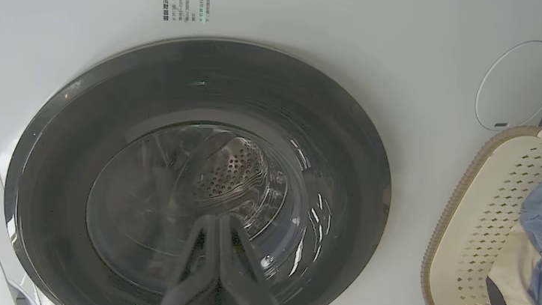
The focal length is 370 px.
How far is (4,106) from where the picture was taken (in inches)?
14.52

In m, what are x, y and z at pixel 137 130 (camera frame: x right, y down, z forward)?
(-0.150, -0.027, 0.401)

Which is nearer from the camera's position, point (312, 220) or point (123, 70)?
point (123, 70)

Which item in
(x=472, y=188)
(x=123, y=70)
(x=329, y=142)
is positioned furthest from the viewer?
(x=472, y=188)

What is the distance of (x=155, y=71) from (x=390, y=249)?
0.436m

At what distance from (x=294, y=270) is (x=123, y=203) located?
273 mm

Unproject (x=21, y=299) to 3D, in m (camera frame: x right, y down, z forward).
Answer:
(-0.382, 0.223, 0.493)

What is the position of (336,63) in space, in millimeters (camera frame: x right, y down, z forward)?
(68, -98, 438)

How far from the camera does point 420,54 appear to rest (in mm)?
458

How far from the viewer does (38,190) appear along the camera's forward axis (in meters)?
0.384

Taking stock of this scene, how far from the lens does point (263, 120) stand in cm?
43.3

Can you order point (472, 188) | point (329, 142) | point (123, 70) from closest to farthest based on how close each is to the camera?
1. point (123, 70)
2. point (329, 142)
3. point (472, 188)

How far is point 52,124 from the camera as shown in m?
0.351

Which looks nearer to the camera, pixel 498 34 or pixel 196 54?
pixel 196 54

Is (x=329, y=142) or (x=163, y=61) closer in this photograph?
(x=163, y=61)

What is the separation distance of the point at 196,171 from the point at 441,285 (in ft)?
1.284

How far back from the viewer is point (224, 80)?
383 mm

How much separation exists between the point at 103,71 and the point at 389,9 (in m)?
0.300

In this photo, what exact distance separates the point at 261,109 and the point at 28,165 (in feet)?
0.856

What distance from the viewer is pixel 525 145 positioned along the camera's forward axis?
463mm

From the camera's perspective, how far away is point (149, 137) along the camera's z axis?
441mm

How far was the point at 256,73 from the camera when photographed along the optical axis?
0.385m

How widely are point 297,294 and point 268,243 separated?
3.49 inches
